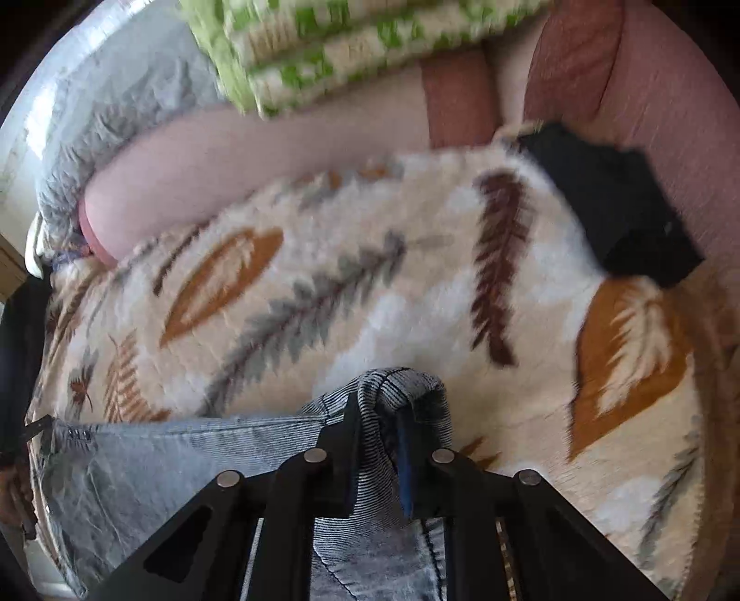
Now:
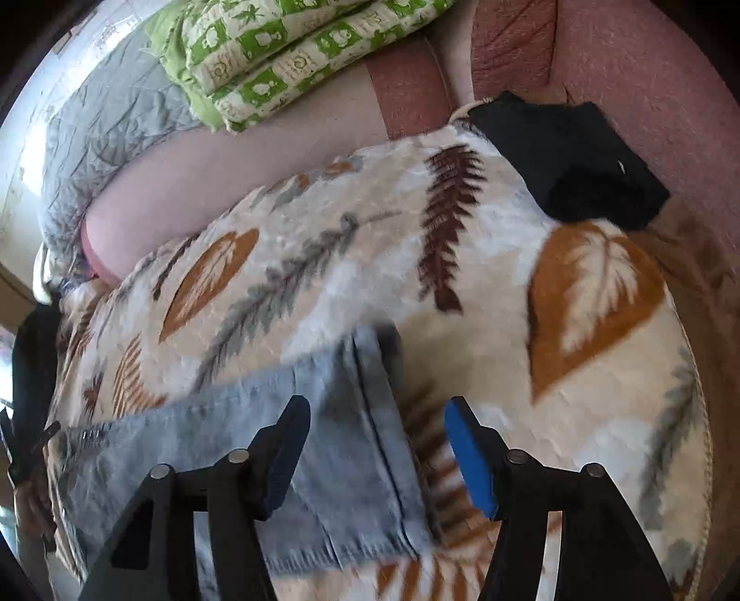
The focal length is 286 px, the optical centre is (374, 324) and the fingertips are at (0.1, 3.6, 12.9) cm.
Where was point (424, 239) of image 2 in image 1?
[478, 276]
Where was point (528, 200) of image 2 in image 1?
[577, 246]
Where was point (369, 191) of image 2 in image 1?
[415, 209]
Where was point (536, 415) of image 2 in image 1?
[570, 471]
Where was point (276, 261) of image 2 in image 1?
[305, 274]
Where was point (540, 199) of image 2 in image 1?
[600, 252]
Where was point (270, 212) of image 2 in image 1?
[297, 213]
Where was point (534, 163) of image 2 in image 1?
[598, 211]
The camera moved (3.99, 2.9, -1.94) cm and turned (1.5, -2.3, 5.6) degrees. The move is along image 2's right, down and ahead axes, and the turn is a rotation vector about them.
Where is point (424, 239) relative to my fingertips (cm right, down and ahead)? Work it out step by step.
Same point in image 1: (478, 276)
Lens distortion: small
With the camera's turn undone = (478, 276) rotated by (-1.5, 2.3, -5.6) degrees = (486, 272)
Parallax in x = 486 - 424 = 62 px
Pixels from centre = 486 - 374 = 112 px
Depth = (focal length × move right - pixels from centre × move ahead) / parallax = (286 × 3.99 - 112 × (-1.94)) / 62 = (1141.14 - (-217.28)) / 62 = 1358.42 / 62 = 21.9 cm
Right of the camera ≈ 4.0 cm
Down from the camera ≈ -6.8 cm
Offset = (right, down, depth) - fingertips = (4.0, -6.8, 21.9) - (0.1, 3.6, 12.9) = (3.9, -10.4, 9.0) cm
Between the fingers? no
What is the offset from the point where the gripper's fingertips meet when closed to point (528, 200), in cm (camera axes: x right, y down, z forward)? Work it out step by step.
Same point in image 1: (577, 246)
Lens distortion: too large to triangulate
Depth ≈ 20.1 cm
Right of the camera ≈ 13.1 cm
Down from the camera ≈ -10.5 cm
Offset = (right, down, depth) - fingertips = (13.1, -10.5, 20.1) - (0.1, 3.6, 12.9) = (13.0, -14.1, 7.2) cm
Between the fingers? no
